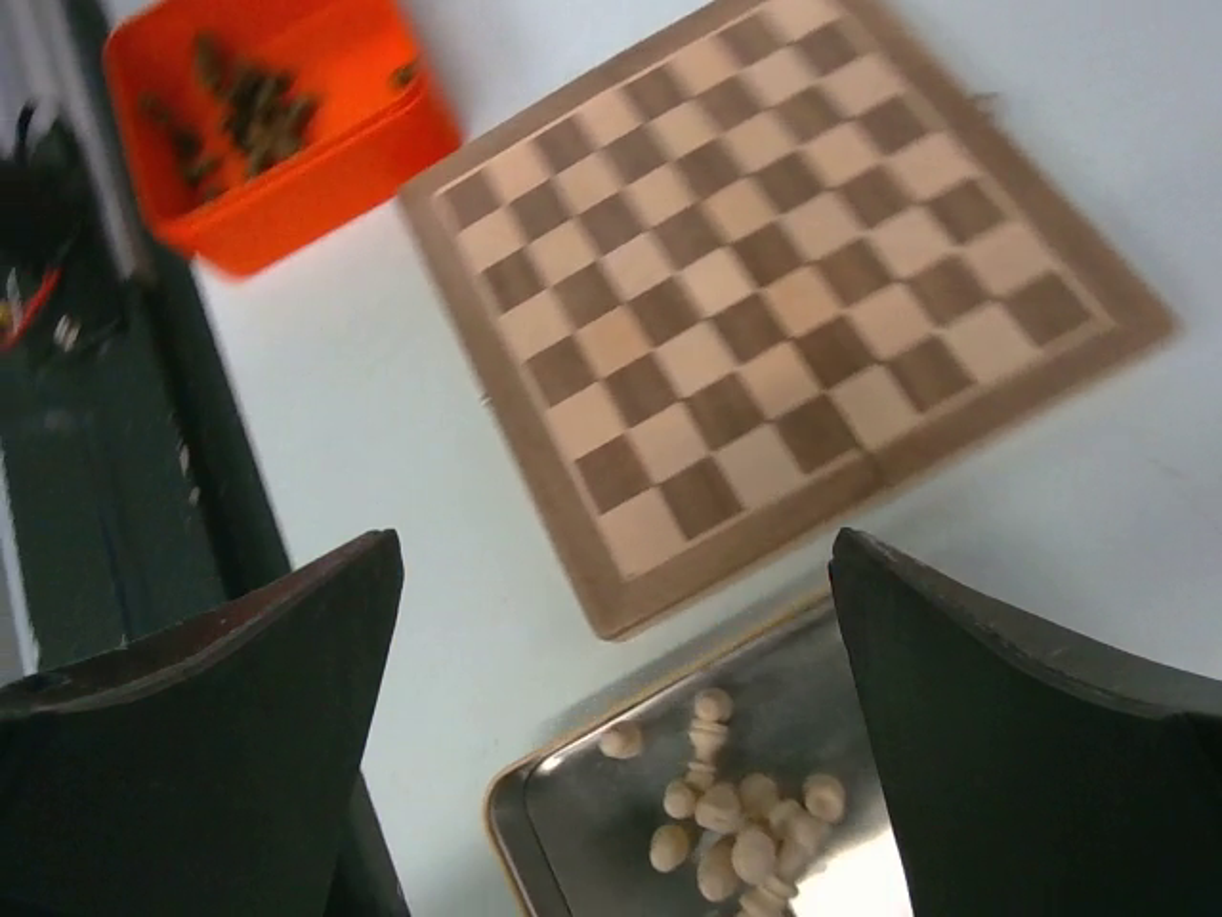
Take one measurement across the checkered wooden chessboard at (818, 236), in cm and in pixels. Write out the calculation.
Physical span ≈ 27.9 cm
Edges: (498, 413), (999, 137)
Apparent span = sqrt((999 - 498)^2 + (413 - 137)^2) = 572 px
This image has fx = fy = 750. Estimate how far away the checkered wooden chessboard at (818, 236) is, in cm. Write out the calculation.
Distance from the camera = focal length * physical span / apparent span = 750 * 27.9 / 572 = 36.6 cm
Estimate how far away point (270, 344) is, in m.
0.451
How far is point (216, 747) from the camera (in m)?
0.083
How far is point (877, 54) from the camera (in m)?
0.388
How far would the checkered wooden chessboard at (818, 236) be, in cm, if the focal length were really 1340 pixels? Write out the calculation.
Distance from the camera = focal length * physical span / apparent span = 1340 * 27.9 / 572 = 65.4 cm
